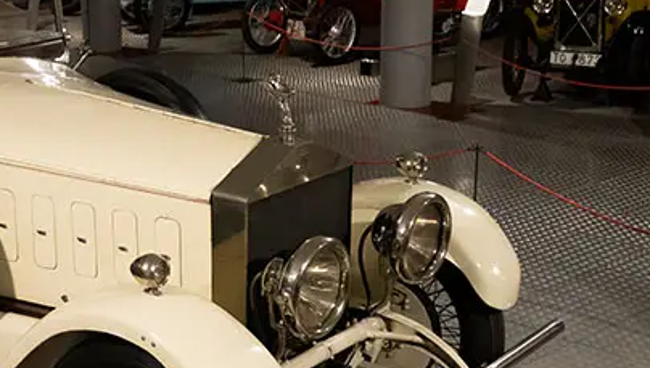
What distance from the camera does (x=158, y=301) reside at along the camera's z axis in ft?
10.1

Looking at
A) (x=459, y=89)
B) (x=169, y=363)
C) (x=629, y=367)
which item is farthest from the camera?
(x=459, y=89)

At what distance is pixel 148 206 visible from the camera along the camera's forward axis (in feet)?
11.2

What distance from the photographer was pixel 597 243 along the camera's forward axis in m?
6.24

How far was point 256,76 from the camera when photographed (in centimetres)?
1084

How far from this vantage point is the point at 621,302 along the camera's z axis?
5445mm

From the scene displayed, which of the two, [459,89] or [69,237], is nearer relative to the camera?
[69,237]

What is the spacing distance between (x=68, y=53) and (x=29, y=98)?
84 cm

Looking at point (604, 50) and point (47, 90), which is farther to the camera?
point (604, 50)

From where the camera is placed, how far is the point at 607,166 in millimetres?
7801

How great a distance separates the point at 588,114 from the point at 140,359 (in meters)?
6.88

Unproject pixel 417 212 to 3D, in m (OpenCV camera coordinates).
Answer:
(0.28, 0.09, 3.57)

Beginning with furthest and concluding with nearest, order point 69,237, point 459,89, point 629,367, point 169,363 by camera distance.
point 459,89, point 629,367, point 69,237, point 169,363

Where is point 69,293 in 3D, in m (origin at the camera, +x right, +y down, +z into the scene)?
(-0.81, 0.35, 3.64)

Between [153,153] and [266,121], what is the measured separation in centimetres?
542

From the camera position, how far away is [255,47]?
12.1m

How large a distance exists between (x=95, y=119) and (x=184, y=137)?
14.1 inches

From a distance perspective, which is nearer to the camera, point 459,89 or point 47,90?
point 47,90

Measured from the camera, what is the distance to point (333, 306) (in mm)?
3384

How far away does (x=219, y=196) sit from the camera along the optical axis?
3298 millimetres

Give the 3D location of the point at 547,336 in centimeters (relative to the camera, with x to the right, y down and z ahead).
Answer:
(73, 50, 390)

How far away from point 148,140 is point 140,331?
0.85 m

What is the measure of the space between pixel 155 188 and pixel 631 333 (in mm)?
2556
